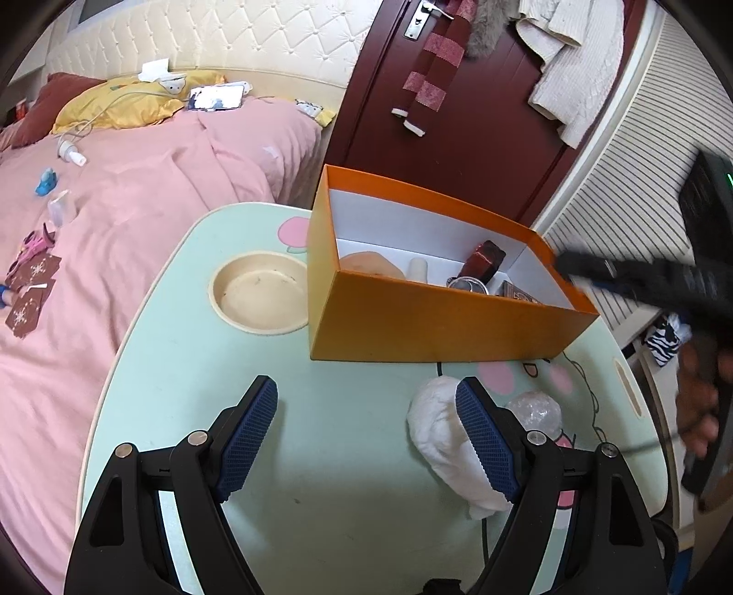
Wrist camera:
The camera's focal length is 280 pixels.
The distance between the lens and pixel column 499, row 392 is 7.2 inches.
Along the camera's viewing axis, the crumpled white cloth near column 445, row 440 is 4.7 inches out.
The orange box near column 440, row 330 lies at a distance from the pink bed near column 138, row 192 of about 16.0 inches.
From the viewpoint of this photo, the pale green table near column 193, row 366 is 5.1 inches away.
